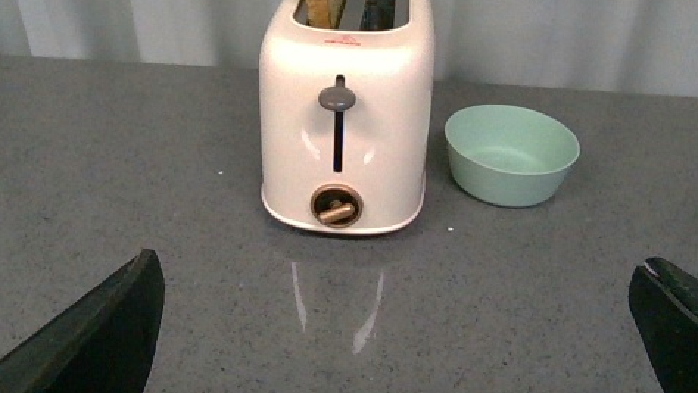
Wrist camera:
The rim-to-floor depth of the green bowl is 4.2 centimeters.
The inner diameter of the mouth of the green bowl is 12.1 centimeters.
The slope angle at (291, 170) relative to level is 89°.
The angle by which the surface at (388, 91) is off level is 80°.
